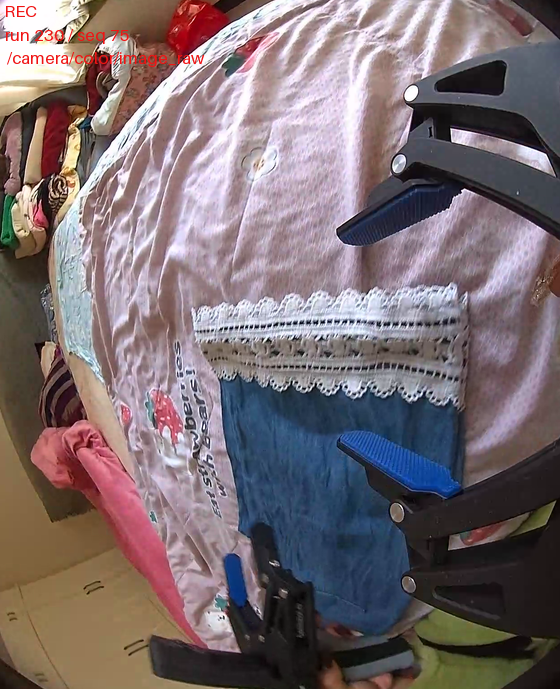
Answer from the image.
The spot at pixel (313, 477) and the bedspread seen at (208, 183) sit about twenty-seven centimetres from each other.
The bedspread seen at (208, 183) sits twenty-two centimetres from the camera.
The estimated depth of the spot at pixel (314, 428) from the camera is twenty centimetres.
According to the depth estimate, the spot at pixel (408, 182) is seven centimetres from the camera.
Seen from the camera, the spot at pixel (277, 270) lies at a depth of nineteen centimetres.
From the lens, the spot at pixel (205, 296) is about twenty-five centimetres away.
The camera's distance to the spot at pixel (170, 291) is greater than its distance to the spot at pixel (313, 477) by eight centimetres.
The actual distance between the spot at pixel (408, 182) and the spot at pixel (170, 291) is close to twenty-eight centimetres.
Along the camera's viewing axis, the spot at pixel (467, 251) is twelve centimetres out.
